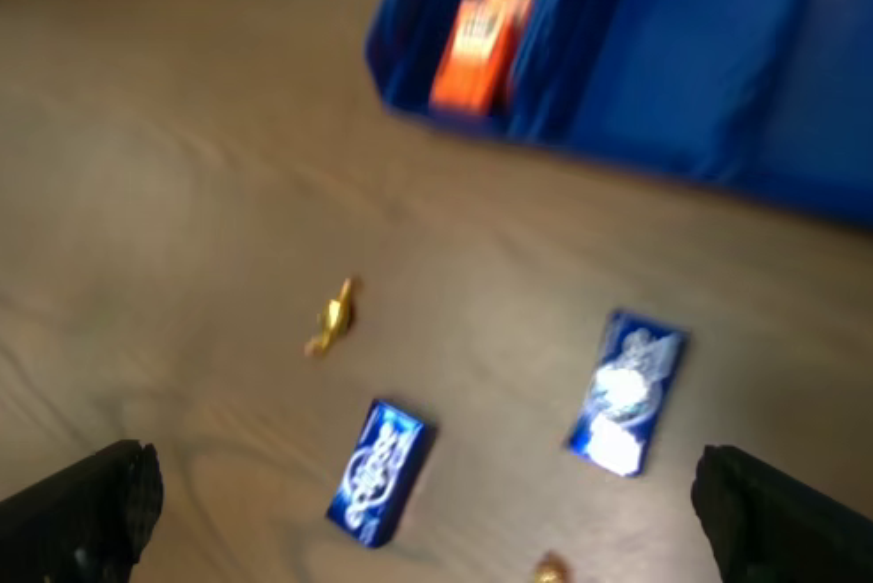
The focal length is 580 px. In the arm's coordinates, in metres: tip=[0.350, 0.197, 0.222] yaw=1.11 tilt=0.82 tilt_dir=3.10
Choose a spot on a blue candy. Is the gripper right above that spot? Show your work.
Blue candy: at (624, 394)
Spot straight below the gripper: (608, 427)
Offset right in the picture ≈ 0.009 m
Offset up in the picture ≈ 0.016 m
Picture right, in the arm's axes = (cos(yaw), sin(yaw)) = (cos(1.11), sin(1.11)) = (0.445, 0.896)
Picture up, in the arm's axes = (-sin(yaw), cos(yaw)) = (-0.896, 0.445)
Move = offset right × picture right + offset up × picture up = 0.009 × (0.445, 0.896) + 0.016 × (-0.896, 0.445) = (-0.010, 0.015) m
Goal = tip + move = (0.350, 0.197) + (-0.010, 0.015) = (0.340, 0.212) m
Distance to move = √((-0.010)² + 0.015²) = 0.018 m
Lined up (within 0.02 m)? 0.018 < 0.02, so yes
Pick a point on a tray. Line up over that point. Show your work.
Tray: at (755, 68)
Spot straight below the gripper: (608, 427)
Offset right in the picture ≈ 0.084 m
Offset up in the picture ≈ 0.188 m
Picture right, in the arm's axes = (cos(yaw), sin(yaw)) = (cos(1.11), sin(1.11)) = (0.445, 0.896)
Picture up, in the arm's axes = (-sin(yaw), cos(yaw)) = (-0.896, 0.445)
Move = offset right × picture right + offset up × picture up = 0.084 × (0.445, 0.896) + 0.188 × (-0.896, 0.445) = (-0.131, 0.159) m
Goal = tip + move = (0.350, 0.197) + (-0.131, 0.159) = (0.219, 0.356) m
Distance to move = √((-0.131)² + 0.159²) = 0.206 m
Already lined up (within 0.02 m)? 0.206 ≥ 0.02, so no
